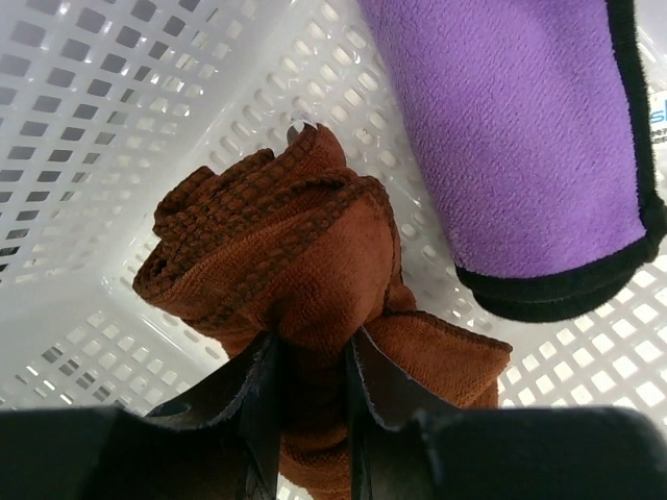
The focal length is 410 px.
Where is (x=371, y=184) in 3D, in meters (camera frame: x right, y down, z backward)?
(0.010, -0.023, -0.135)

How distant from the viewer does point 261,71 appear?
0.607 feet

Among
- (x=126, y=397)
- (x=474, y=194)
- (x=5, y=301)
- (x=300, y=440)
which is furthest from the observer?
(x=126, y=397)

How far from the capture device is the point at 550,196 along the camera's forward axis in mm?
133

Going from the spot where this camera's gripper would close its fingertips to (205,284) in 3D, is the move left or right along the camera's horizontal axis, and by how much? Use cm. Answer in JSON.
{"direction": "left", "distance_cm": 3.3}

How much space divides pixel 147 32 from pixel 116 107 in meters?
0.031

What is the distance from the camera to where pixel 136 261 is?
22.7cm

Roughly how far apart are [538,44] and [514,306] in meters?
0.092

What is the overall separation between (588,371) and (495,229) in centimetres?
8.3

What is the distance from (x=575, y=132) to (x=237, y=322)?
0.124m

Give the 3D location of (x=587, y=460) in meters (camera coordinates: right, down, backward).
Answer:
(0.019, 0.016, -0.031)

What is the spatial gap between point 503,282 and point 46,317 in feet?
0.721

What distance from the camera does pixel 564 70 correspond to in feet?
0.421

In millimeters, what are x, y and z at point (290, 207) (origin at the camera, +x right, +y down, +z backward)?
(-16, -15, -131)

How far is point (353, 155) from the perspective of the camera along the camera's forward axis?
193 millimetres

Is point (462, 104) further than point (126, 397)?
No

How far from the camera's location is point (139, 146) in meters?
0.175

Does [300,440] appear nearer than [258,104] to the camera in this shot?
Yes

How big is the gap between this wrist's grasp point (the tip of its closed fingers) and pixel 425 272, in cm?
7.7

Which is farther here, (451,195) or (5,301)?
(5,301)

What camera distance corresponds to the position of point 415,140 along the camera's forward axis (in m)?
0.154

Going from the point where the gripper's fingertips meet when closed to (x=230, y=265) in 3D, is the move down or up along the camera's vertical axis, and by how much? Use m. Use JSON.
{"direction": "up", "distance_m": 0.021}

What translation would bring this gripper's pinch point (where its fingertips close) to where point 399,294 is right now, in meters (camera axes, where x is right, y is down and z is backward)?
(0.031, -0.008, -0.011)

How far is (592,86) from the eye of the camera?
12.7 centimetres

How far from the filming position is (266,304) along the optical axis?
0.119 metres

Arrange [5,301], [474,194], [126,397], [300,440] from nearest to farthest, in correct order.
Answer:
[300,440] → [474,194] → [5,301] → [126,397]

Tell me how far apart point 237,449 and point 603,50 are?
150 mm
